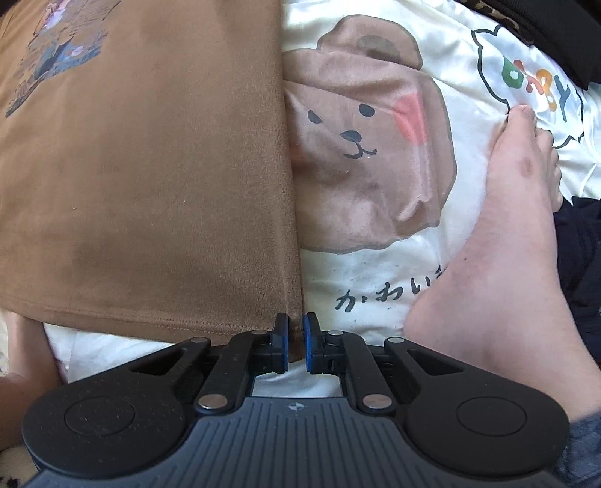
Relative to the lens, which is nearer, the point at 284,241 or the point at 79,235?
the point at 284,241

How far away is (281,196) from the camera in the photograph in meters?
0.148

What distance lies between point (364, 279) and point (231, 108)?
14.7 centimetres

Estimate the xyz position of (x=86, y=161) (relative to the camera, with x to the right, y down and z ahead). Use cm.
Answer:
(-17.6, -7.8, 17.2)

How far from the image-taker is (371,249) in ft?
0.619

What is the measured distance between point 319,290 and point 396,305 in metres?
0.058

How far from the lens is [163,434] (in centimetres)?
4.3

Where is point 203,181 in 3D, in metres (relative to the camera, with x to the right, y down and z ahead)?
(-0.057, -0.045, 0.156)

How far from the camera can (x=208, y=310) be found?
0.161 metres

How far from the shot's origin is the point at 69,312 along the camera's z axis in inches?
6.90

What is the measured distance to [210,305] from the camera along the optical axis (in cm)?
16.1

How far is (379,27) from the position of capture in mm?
152

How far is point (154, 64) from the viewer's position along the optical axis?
0.157 meters

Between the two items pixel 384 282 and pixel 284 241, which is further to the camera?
pixel 384 282

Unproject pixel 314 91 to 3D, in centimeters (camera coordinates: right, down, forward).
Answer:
(1.1, -11.2, 16.7)

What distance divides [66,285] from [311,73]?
0.259m

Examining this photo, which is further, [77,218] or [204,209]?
[77,218]

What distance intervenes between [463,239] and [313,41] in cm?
18.7

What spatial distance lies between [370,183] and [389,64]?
9.5 cm

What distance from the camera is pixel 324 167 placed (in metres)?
0.176
